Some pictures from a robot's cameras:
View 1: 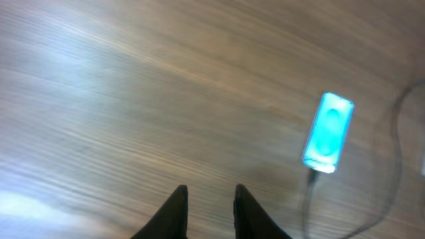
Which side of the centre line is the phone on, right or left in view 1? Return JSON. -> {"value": "right"}
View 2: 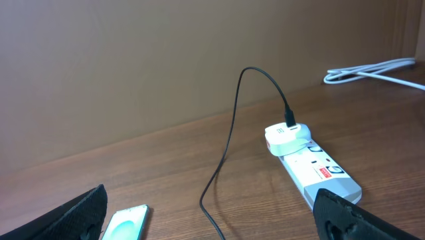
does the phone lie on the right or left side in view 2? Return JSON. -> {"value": "left"}
